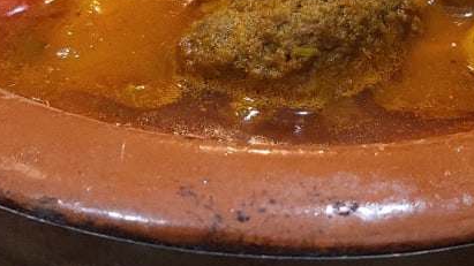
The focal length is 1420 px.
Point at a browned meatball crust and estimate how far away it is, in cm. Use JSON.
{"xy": [303, 33], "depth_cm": 25.9}
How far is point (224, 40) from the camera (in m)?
0.261
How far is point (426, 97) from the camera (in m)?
0.264
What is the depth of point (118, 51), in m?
0.273
